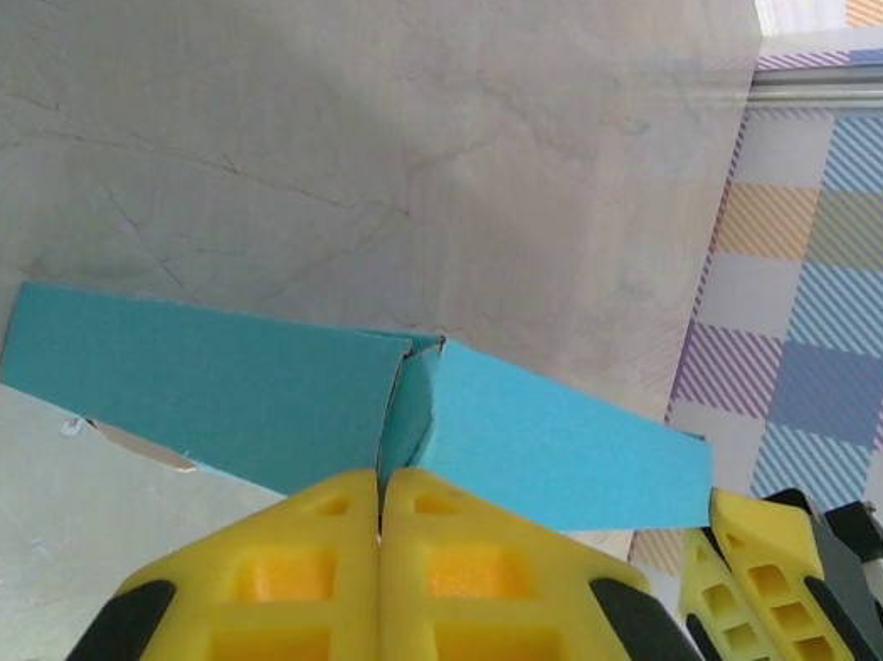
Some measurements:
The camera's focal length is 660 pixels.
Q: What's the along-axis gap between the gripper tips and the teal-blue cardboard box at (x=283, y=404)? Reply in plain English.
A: The approach-axis offset between the TCP and the teal-blue cardboard box is 32mm.
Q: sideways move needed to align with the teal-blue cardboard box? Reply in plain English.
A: The off-center distance of the teal-blue cardboard box from the gripper centerline is 17mm left.
